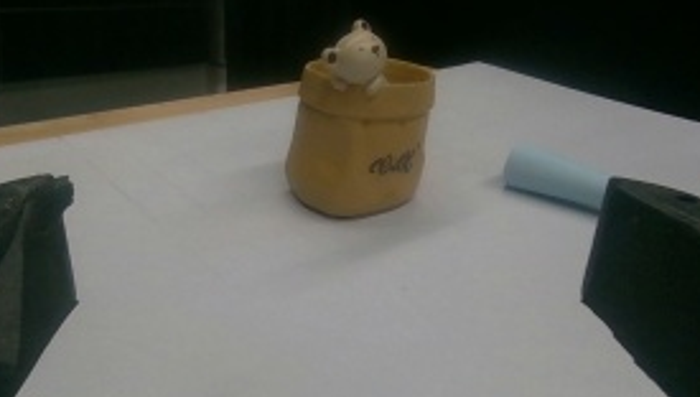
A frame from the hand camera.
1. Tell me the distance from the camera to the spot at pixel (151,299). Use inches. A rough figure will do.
Looks like 9 inches.
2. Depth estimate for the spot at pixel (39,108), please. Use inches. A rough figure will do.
Roughly 61 inches.
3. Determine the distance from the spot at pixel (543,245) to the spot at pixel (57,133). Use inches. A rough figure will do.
Around 14 inches, point to point.
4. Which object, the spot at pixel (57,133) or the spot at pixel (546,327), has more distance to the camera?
It would be the spot at pixel (57,133).
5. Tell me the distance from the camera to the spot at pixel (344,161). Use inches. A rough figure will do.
Maybe 12 inches.
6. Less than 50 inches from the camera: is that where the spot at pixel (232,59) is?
No.
